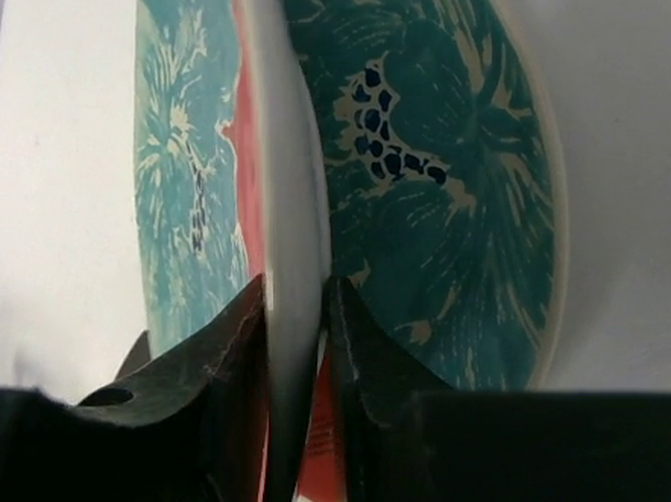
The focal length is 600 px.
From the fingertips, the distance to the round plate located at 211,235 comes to 0.085 metres.
